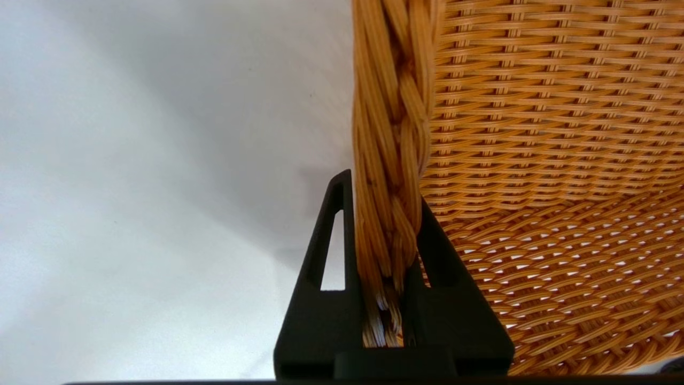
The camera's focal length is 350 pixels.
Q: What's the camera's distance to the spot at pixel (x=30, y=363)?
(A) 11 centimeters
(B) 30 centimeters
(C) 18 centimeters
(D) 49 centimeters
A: C
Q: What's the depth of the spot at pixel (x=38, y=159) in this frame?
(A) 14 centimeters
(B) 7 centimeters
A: A
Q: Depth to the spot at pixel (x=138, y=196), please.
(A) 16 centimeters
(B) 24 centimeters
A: A
